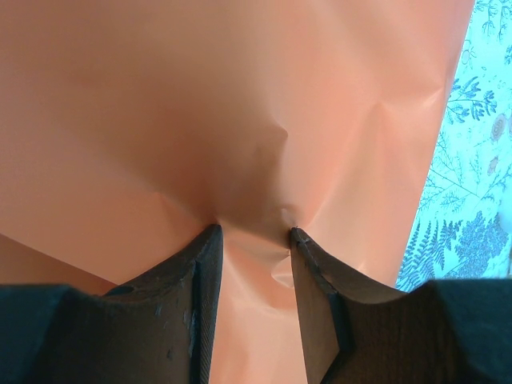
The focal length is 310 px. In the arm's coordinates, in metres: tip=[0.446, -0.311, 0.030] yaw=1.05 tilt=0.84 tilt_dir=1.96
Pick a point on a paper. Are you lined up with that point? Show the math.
Paper: at (158, 119)
Spot straight below the gripper: (249, 228)
Gap right in the image ~ -0.038 m
Gap up in the image ~ 0.053 m
Image right, in the arm's axes = (cos(yaw), sin(yaw)) = (cos(1.05), sin(1.05)) = (0.498, 0.867)
Image up, in the arm's axes = (-sin(yaw), cos(yaw)) = (-0.867, 0.498)
Move = gap right * image right + gap up * image up = -0.038 * (0.498, 0.867) + 0.053 * (-0.867, 0.498) = (-0.065, -0.007) m
Target = tip + move = (0.446, -0.311) + (-0.065, -0.007) = (0.381, -0.318) m
Length of the move = sqrt((-0.065)**2 + (-0.007)**2) = 0.065 m
Lined up (within 0.02 m)? 0.065 >= 0.02, so no
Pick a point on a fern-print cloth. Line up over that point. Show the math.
Fern-print cloth: at (461, 239)
Spot straight below the gripper: (249, 228)
Gap right in the image ~ 0.262 m
Gap up in the image ~ -0.070 m
Image right, in the arm's axes = (cos(yaw), sin(yaw)) = (cos(1.05), sin(1.05)) = (0.498, 0.867)
Image up, in the arm's axes = (-sin(yaw), cos(yaw)) = (-0.867, 0.498)
Move = gap right * image right + gap up * image up = 0.262 * (0.498, 0.867) + (-0.070) * (-0.867, 0.498) = (0.191, 0.192) m
Target = tip + move = (0.446, -0.311) + (0.191, 0.192) = (0.637, -0.119) m
Length of the move = sqrt(0.191**2 + 0.192**2) = 0.271 m
Lined up before moving (within 0.02 m)? 0.271 >= 0.02, so no
